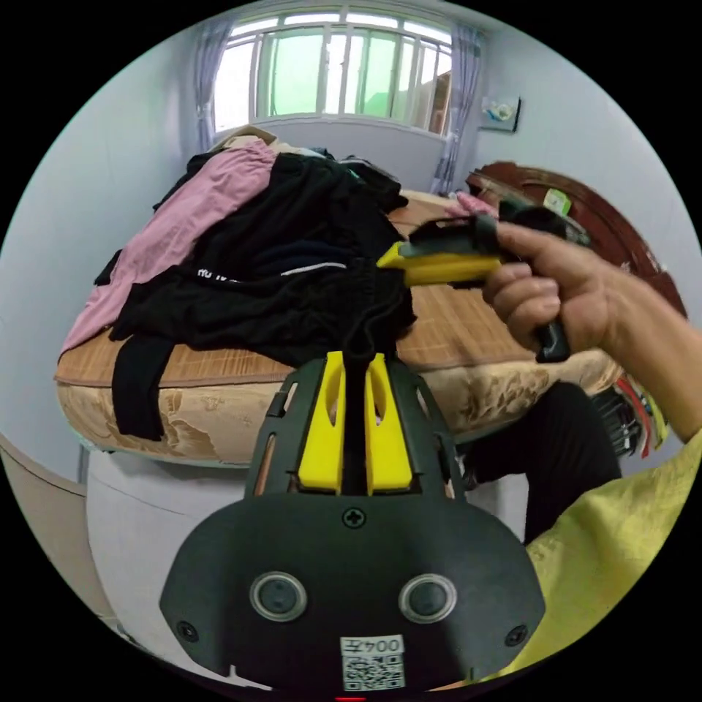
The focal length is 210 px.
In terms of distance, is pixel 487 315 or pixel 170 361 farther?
pixel 487 315

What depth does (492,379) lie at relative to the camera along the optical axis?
1.598 feet

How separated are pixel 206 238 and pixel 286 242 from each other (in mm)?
272

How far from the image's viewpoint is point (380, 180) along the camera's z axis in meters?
1.072

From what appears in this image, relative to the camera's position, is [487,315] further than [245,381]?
Yes

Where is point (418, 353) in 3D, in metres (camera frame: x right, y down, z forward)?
(0.159, -0.015, 0.497)

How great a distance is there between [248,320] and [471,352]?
572mm

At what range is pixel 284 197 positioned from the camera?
0.517 meters

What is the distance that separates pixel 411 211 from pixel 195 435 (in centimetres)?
182.5

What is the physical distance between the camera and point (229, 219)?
1.674 feet

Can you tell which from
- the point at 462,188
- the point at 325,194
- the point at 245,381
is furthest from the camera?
the point at 462,188

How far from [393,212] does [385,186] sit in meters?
0.195

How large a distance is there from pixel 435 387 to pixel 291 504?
45.3 cm

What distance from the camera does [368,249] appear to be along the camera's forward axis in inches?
28.30

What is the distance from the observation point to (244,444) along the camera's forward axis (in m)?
0.422

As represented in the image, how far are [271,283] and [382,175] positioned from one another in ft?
4.085

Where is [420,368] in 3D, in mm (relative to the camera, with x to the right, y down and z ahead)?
(154, 20, 472)

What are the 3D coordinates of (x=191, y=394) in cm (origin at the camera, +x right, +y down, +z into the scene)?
(-36.6, 7.8, 37.9)

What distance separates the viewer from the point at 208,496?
0.822m

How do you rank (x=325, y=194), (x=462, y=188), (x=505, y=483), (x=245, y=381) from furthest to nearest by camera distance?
(x=462, y=188)
(x=505, y=483)
(x=325, y=194)
(x=245, y=381)

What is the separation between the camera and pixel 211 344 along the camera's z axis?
1.428ft

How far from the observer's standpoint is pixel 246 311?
43.2 cm

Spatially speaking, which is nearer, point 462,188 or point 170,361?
point 170,361
